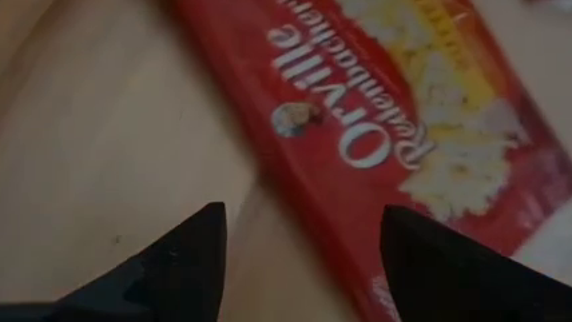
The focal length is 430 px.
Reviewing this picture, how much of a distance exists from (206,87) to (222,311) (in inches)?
2.38

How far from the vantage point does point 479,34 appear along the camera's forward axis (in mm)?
150

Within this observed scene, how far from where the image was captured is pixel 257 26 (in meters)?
0.120

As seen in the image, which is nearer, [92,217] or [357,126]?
[92,217]

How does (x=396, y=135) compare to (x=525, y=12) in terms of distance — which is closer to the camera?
(x=396, y=135)

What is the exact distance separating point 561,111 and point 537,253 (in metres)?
0.061

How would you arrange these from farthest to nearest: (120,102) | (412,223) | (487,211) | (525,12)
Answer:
(525,12)
(487,211)
(120,102)
(412,223)

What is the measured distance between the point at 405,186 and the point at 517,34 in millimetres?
99

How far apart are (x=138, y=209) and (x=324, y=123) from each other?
0.178ft

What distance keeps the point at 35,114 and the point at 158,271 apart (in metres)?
0.061

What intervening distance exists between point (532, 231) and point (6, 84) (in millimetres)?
157

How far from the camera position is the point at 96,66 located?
111 millimetres

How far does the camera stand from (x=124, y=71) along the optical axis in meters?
0.113

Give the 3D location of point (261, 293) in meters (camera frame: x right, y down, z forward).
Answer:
(-0.007, 0.035, 0.115)

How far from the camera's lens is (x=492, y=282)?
0.067 m

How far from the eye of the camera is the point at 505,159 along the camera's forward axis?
142 mm

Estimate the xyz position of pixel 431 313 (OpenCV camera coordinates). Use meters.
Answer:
(0.026, 0.028, 0.081)

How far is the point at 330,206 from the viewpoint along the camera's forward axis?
0.117 m

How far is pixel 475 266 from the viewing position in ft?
0.236

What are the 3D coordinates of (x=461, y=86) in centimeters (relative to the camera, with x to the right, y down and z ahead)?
(5.7, -2.4, 14.2)

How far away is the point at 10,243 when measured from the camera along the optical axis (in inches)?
3.76

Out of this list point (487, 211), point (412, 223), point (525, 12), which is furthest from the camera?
point (525, 12)

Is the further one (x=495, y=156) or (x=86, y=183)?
(x=495, y=156)
